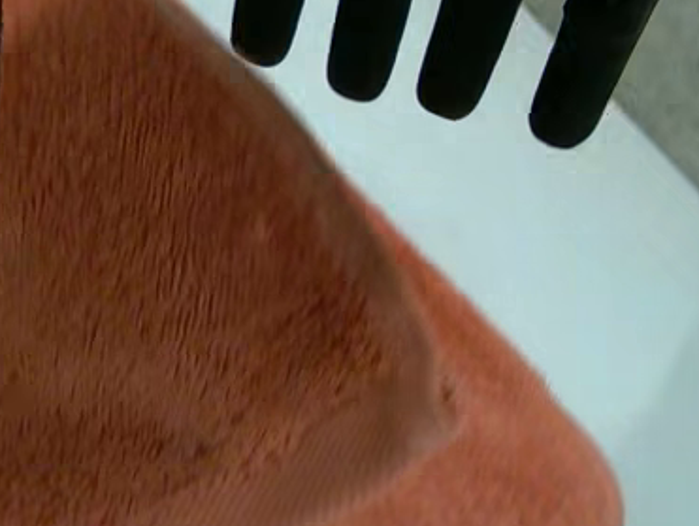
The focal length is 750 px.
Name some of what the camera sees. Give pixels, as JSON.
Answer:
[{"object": "towel", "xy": [127, 378]}]

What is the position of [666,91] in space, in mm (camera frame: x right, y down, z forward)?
(240, -131, 593)

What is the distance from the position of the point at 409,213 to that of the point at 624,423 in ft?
0.436

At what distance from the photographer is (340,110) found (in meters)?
0.349

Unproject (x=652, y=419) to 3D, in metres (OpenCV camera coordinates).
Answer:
(0.138, 0.072, 0.357)

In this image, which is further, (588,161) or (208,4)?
(588,161)

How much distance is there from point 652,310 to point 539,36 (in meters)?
0.241

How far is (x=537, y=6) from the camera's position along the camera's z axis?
59.7 centimetres

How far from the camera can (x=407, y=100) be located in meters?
0.384

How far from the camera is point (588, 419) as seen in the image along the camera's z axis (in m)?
0.331

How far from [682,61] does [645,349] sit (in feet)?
0.956

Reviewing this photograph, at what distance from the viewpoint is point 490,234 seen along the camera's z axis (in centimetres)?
36.7

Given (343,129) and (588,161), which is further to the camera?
(588,161)

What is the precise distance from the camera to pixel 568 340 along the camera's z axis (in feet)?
1.167

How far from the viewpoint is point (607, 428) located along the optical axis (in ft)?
1.096

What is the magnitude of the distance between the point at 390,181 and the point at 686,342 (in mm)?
196

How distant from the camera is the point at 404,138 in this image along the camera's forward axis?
36.6 cm
